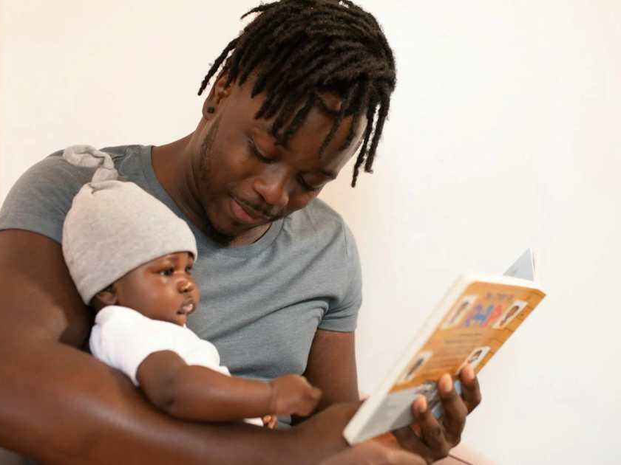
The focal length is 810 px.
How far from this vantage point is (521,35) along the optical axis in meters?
2.02

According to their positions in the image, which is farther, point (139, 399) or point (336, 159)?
point (336, 159)

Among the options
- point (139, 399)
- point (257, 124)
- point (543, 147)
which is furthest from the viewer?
point (543, 147)

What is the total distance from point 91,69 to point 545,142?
1.15 metres

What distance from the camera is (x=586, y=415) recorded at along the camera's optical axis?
6.95 feet

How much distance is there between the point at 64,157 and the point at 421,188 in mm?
1059

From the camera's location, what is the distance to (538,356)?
212 cm

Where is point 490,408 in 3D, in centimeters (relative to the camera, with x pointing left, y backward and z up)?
(-48, -219, -47)

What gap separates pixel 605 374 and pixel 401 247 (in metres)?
0.61

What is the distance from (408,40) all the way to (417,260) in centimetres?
57

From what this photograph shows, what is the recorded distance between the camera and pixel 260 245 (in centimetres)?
152

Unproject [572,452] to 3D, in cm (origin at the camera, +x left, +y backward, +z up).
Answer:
(-68, -214, -58)

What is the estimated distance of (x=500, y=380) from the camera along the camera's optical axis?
2.16 m

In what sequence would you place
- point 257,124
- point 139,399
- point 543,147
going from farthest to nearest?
point 543,147 → point 257,124 → point 139,399

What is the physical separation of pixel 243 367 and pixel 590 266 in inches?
40.4

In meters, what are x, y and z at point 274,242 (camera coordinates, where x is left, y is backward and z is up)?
(0.07, -1.56, -0.02)

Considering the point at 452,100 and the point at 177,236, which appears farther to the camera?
the point at 452,100

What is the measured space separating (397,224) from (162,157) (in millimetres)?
878

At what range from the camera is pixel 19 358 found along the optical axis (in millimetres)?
990

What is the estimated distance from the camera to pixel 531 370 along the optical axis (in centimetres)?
213

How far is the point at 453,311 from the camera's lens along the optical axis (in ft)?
3.29

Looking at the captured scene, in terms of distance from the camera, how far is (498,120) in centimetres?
206

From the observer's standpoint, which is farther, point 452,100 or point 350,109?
point 452,100
